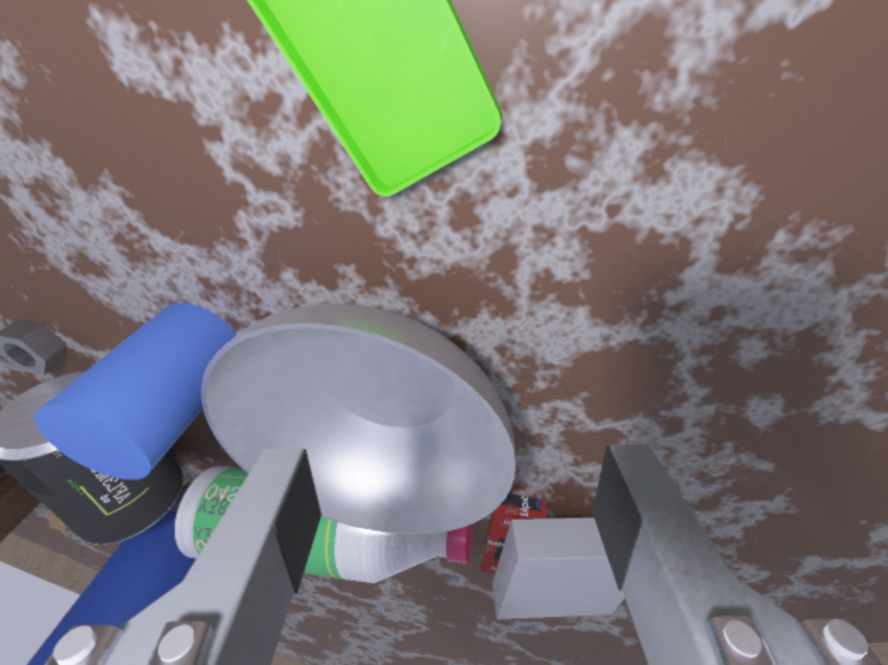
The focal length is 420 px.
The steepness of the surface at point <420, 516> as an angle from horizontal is 79°.
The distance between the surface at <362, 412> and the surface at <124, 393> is 124mm.
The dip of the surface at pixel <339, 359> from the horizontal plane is 0°.
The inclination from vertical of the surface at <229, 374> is 19°.
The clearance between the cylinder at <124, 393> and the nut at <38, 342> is 84mm.
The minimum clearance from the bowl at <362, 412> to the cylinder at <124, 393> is 14mm.
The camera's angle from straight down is 39°.
